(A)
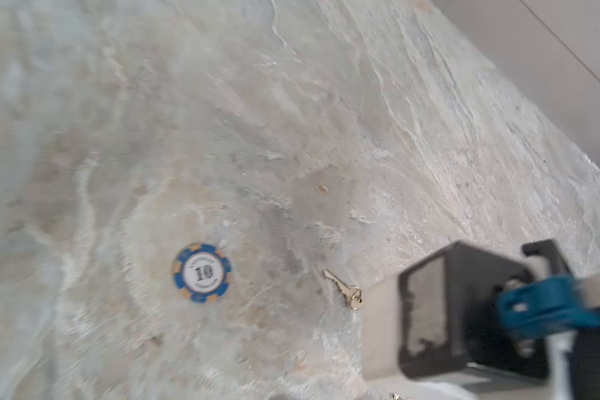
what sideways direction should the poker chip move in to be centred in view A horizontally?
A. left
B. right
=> B
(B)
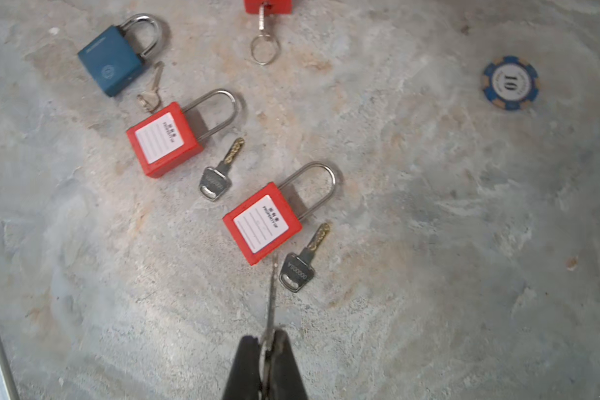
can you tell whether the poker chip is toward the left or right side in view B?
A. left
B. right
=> B
